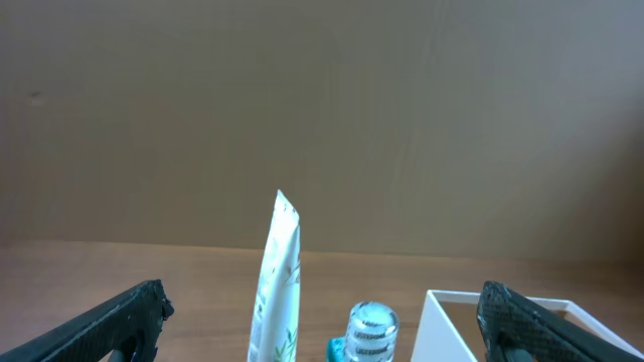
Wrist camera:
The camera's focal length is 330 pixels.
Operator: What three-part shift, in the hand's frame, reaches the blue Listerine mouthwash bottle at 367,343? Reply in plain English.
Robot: 2.8 cm to the right, 10.5 cm down and 6.5 cm forward.
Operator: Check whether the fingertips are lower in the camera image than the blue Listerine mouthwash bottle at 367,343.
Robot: No.
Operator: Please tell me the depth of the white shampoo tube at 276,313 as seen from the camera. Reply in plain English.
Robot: I'd estimate 29.5 cm.
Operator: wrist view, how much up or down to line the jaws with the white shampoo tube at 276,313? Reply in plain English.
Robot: Shift 16.5 cm down to line up.
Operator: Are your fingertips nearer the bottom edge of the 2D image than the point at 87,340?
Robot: No.
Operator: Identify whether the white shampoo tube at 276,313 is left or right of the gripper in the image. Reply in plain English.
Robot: Left, no doubt.
